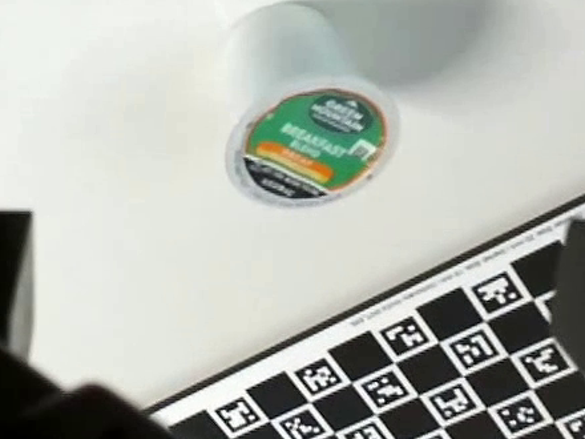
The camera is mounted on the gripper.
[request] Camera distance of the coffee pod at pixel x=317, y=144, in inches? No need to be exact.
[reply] 11 inches
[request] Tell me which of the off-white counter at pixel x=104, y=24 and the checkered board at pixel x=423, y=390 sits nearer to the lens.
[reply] the off-white counter
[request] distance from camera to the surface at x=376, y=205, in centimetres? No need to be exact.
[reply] 37 centimetres
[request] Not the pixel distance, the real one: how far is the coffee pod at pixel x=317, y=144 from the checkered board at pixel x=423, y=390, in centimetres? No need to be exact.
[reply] 18 centimetres
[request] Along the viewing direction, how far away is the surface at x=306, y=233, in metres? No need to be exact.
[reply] 0.37 metres
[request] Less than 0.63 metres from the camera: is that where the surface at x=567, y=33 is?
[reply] yes
